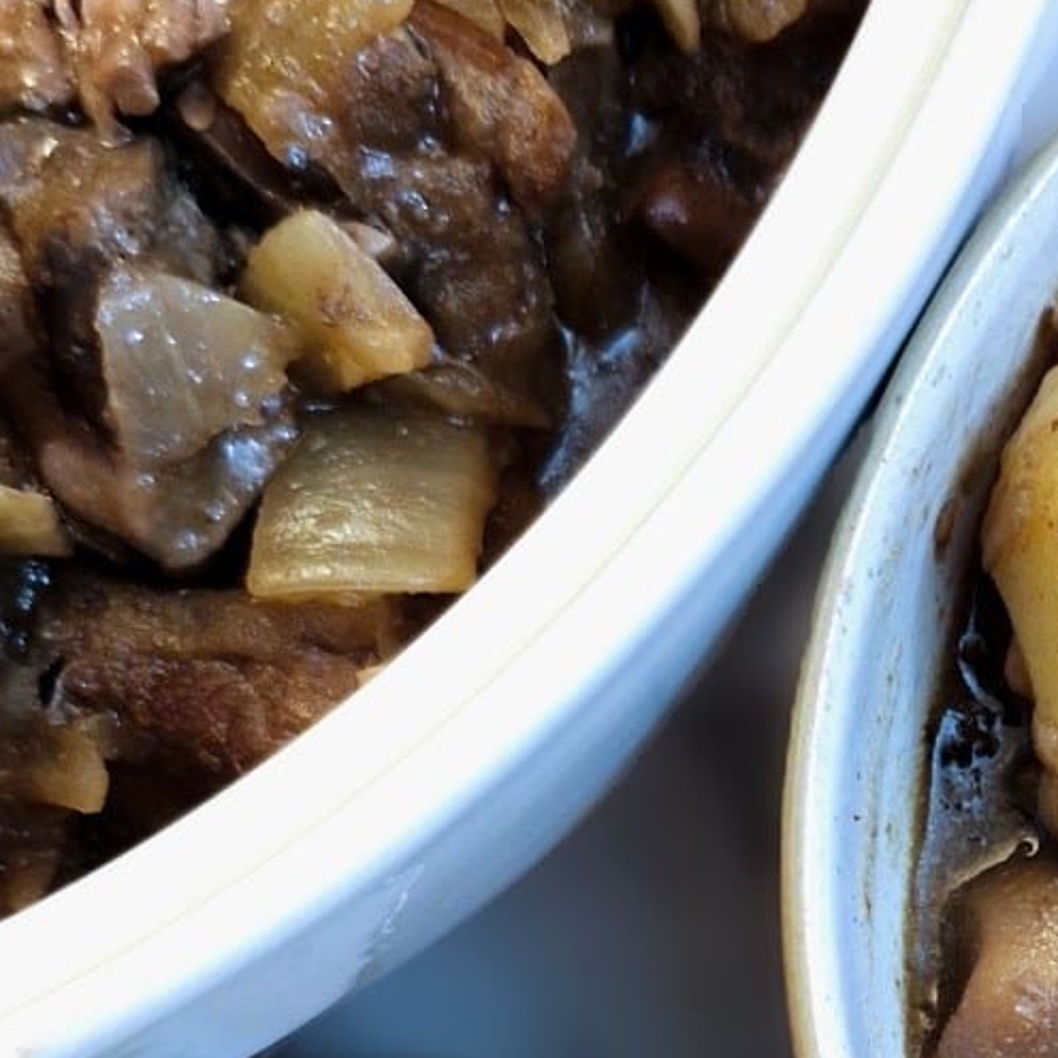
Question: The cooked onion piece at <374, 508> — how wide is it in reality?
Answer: 16 millimetres

